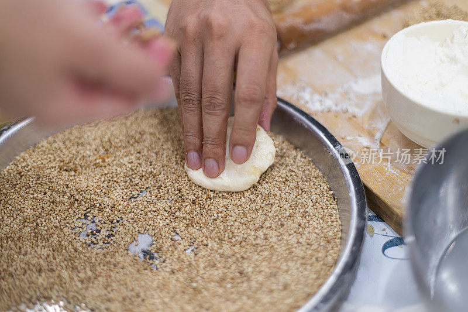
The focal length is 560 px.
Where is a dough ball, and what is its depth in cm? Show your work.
Position in the image: (239, 171)
Edge pixels: (202, 186), (273, 145)
Size in pixels = sqrt((273 - 202)^2 + (186 - 145)^2) = 82 px
Physical size ≈ 5.5 cm
Depth = focal length * physical size / size in pixels = 560 * 5.5 / 82 = 37.6 cm
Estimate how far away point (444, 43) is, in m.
0.394
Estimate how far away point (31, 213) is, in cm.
37.0
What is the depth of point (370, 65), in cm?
48.4
